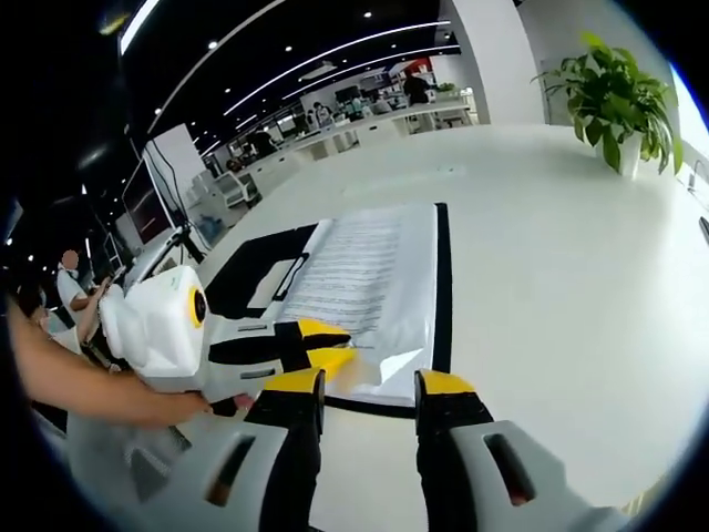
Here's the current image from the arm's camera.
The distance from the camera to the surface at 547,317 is 0.5 feet.
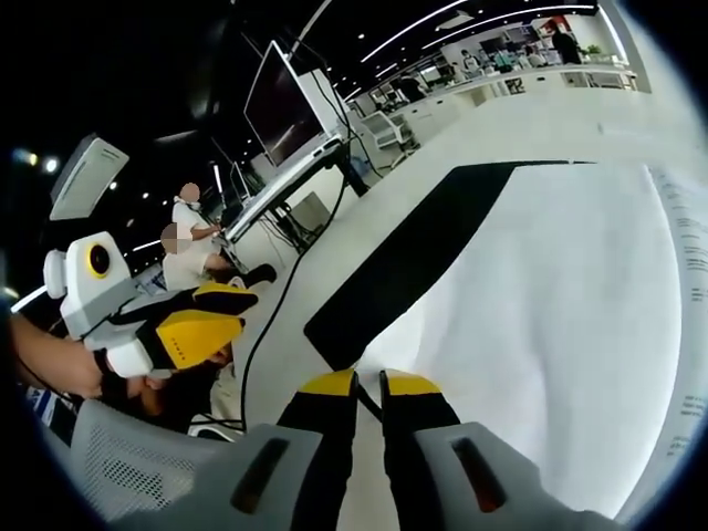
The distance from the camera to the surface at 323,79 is 10.9 feet.
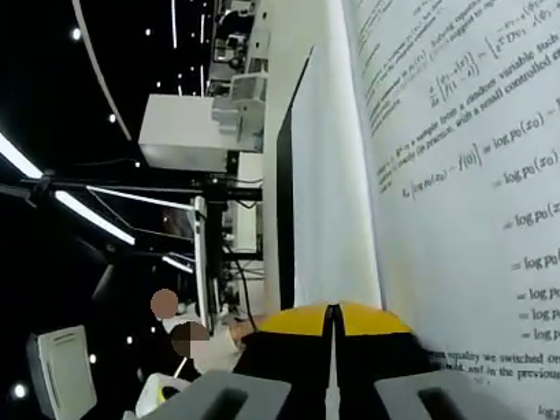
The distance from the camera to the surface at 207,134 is 13.9 feet.
